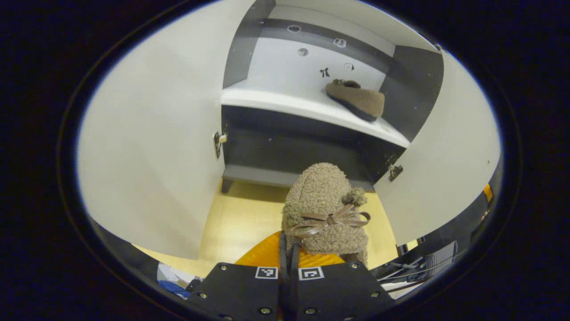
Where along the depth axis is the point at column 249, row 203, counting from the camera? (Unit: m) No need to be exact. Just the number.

0.38

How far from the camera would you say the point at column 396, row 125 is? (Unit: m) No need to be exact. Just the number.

0.32

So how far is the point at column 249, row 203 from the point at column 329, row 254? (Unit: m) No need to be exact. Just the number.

0.34

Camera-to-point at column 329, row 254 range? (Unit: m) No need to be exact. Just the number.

0.08

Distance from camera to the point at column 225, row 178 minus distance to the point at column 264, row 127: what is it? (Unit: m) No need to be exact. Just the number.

-0.14

